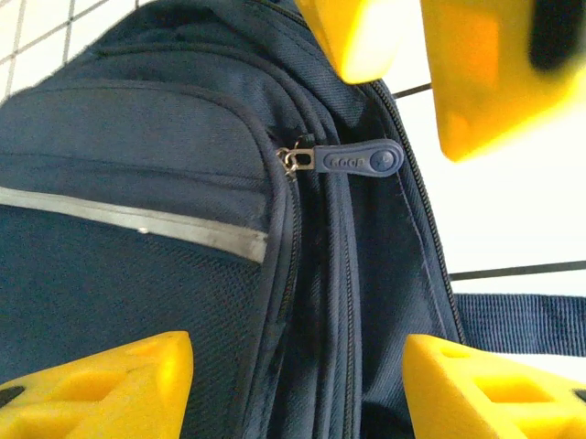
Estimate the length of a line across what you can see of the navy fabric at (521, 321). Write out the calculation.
Physical size ≈ 2.4 cm
Endpoints: (520, 353), (522, 295)
Apparent size = √((522 - 520)² + (353 - 295)²) = 58 px
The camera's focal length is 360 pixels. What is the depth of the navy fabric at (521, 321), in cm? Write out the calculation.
Depth = focal length · physical size / apparent size = 360 · 2.4 / 58 = 14.9 cm
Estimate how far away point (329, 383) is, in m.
0.121
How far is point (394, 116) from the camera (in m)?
0.138
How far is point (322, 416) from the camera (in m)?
0.119
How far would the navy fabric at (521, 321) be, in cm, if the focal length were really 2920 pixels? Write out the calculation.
Depth = focal length · physical size / apparent size = 2920 · 2.4 / 58 = 120.8 cm
